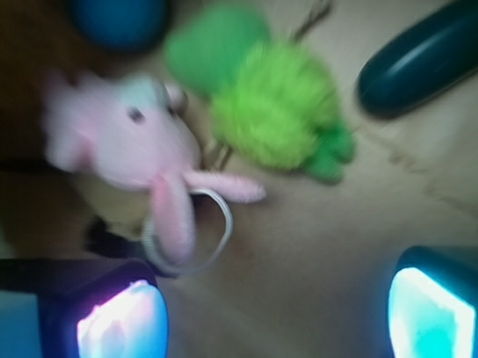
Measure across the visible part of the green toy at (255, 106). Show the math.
Physical span: about 4.0 cm
Edges: (226, 143), (302, 47)
Span in the image = sqrt((302 - 226)^2 + (143 - 47)^2) = 122 px
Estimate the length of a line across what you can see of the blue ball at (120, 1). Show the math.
Physical span: about 3.8 cm
Edges: (70, 1), (166, 1)
Span in the image = 166 - 70 = 96 px
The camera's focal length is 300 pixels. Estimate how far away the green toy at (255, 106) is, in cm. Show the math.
Distance = focal length * physical span / span in the image = 300 * 4.0 / 122 = 9.8 cm
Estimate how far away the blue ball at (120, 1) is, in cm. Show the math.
Distance = focal length * physical span / span in the image = 300 * 3.8 / 96 = 11.9 cm
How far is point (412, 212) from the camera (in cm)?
11.6
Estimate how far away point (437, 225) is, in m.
0.11
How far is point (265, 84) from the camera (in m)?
0.09
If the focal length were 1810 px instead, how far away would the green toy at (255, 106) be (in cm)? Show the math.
Distance = focal length * physical span / span in the image = 1810 * 4.0 / 122 = 59.3 cm
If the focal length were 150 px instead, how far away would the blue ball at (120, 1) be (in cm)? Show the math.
Distance = focal length * physical span / span in the image = 150 * 3.8 / 96 = 5.9 cm
